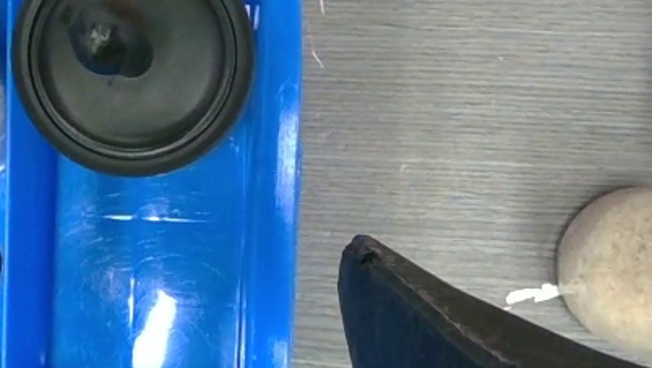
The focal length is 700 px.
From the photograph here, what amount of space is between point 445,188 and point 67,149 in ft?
0.56

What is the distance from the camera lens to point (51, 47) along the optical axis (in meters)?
0.16

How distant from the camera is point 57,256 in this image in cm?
27.7

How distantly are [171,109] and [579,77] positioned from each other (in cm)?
19.2

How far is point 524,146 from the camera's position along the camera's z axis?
0.989ft

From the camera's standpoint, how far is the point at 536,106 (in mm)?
301

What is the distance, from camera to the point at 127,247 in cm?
28.0

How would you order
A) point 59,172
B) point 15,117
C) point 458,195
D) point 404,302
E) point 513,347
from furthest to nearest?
point 458,195, point 59,172, point 15,117, point 404,302, point 513,347

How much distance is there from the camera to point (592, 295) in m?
0.28

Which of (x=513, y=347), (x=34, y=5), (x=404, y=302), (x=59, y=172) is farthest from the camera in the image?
(x=59, y=172)

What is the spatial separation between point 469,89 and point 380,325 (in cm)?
18.8

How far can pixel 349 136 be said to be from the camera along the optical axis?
292mm

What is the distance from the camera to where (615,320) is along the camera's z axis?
10.87 inches

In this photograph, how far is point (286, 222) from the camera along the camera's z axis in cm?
20.6

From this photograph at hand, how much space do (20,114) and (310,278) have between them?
13.4 centimetres

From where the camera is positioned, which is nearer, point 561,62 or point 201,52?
point 201,52

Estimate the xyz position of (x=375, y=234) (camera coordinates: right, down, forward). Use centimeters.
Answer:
(1.8, 2.0, 29.7)

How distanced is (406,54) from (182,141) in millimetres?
144

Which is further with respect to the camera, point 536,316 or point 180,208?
point 536,316

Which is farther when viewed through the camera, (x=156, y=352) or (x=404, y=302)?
(x=156, y=352)

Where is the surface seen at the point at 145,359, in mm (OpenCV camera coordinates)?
(-75, 73, 285)

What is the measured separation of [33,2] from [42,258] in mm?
132

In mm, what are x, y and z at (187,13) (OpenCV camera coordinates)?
(-34, -42, 167)
